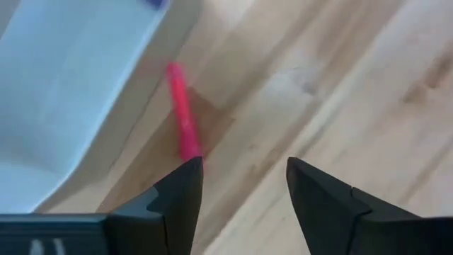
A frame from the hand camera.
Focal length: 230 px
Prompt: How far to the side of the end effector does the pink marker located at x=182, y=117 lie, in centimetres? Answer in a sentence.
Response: Centering the tool tip on the pink marker located at x=182, y=117 calls for a sideways translation of 4.4 cm to the left.

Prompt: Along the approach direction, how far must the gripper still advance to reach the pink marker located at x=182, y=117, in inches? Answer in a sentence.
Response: The forward distance from the fingertips along the tool axis to the pink marker located at x=182, y=117 is 2.6 in.

